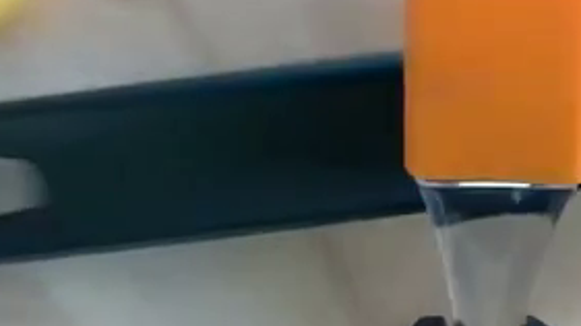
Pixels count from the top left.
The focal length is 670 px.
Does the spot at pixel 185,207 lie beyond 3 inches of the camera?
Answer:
Yes.
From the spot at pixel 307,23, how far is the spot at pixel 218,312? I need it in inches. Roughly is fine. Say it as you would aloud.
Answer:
Two inches.
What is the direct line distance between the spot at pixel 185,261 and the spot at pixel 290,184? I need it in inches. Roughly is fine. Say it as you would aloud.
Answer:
One inch.
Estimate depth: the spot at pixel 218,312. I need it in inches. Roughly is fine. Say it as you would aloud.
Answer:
Five inches.
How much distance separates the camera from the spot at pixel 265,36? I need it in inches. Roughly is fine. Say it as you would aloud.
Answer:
Four inches.
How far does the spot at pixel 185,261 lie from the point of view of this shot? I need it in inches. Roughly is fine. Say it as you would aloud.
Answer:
Four inches.
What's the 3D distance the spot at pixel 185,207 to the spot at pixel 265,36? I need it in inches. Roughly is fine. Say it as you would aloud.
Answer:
One inch.
